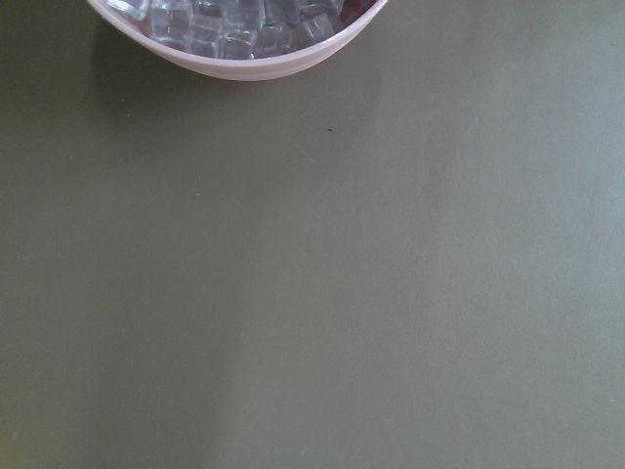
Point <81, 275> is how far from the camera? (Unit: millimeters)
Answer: The depth is 319 mm.
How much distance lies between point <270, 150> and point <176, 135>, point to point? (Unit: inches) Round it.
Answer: The distance is about 3 in.
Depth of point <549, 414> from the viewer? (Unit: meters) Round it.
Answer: I'd say 0.33 m.
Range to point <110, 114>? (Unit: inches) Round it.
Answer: About 13 in from the camera.
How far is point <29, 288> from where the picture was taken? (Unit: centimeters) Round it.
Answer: Estimated at 32 cm.
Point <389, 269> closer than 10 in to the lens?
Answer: No
